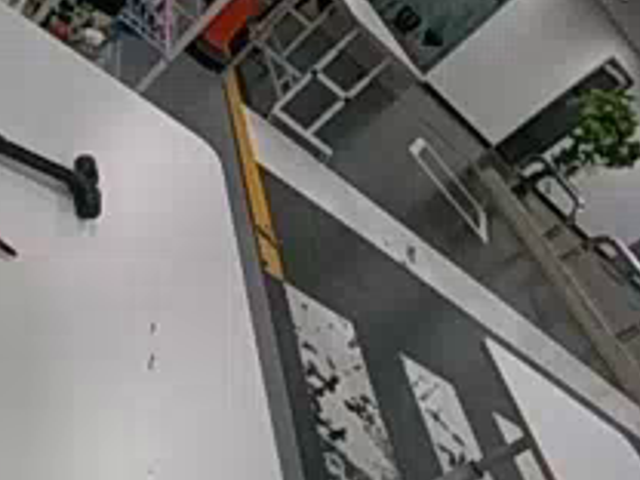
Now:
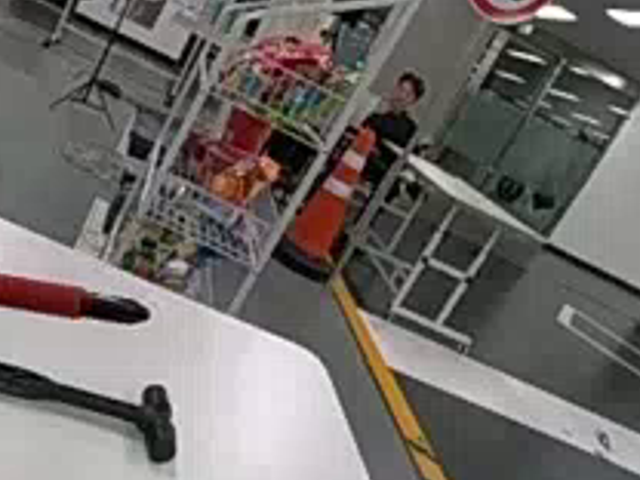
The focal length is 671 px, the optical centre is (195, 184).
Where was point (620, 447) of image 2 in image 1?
[420, 261]
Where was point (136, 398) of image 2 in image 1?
[69, 163]
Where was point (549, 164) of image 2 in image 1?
[450, 4]
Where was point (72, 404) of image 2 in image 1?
[16, 160]
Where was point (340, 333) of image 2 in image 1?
[222, 124]
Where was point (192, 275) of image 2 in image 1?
[105, 46]
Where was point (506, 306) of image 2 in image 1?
[370, 128]
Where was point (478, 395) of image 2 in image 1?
[324, 199]
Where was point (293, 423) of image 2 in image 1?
[189, 204]
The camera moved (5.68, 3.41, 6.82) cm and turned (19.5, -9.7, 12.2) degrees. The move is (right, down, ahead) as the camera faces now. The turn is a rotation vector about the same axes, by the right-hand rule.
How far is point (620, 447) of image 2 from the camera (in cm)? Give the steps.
Same point in image 1: (420, 261)
Lens distortion: small
Without the rotation = (420, 261) rotated by (-19.5, 9.7, -12.2) degrees = (626, 453)
Parallax in x = 626 - 620 = 6 px, too small to triangulate
Depth ≈ 316.4 cm
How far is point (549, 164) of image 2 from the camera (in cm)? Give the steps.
Same point in image 1: (450, 4)
Lens distortion: small
Without the rotation = (450, 4) rotated by (-19.5, 9.7, -12.2) degrees = (552, 167)
Parallax in x = 552 - 549 = 3 px, too small to triangulate
Depth ≈ 662.5 cm
